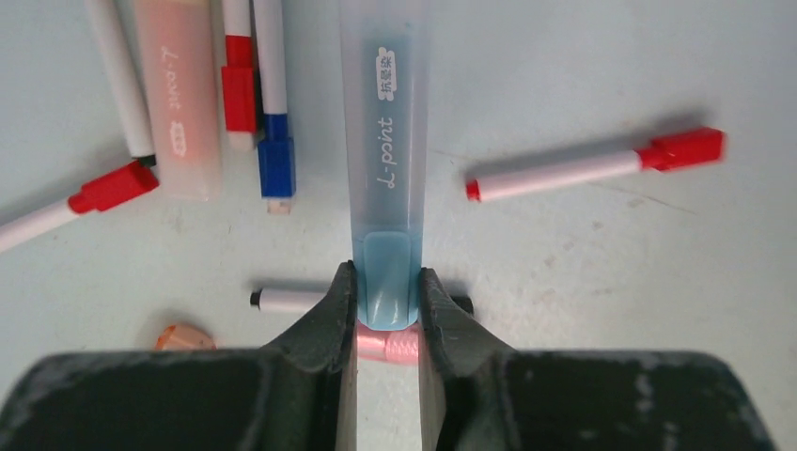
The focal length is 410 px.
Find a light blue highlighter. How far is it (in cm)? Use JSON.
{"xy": [382, 23], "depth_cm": 9.9}
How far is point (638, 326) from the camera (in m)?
0.211
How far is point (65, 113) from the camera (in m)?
0.159
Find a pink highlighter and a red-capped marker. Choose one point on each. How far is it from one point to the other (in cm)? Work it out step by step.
Pink highlighter: at (173, 21), depth ~ 13.3 cm
Red-capped marker: at (681, 150), depth ~ 16.2 cm
Gap in the image plane ~ 19.3 cm
Depth gap = 16.2 - 13.3 = 2.9 cm
Total distance = sqrt(gap in the image plane**2 + depth gap**2) = sqrt(19.3**2 + 2.9**2) = 19.5 cm
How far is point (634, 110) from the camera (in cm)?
16.6
